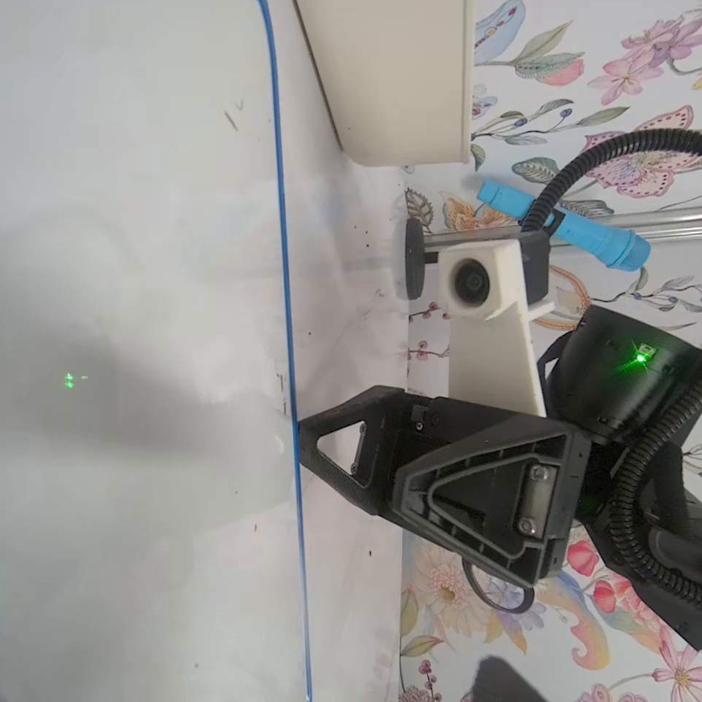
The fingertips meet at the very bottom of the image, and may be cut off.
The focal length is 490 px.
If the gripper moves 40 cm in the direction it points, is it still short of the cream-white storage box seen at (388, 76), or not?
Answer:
No
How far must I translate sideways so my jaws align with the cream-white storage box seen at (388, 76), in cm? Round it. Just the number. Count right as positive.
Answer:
6
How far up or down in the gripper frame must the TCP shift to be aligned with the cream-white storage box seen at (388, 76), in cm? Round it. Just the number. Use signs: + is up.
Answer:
12
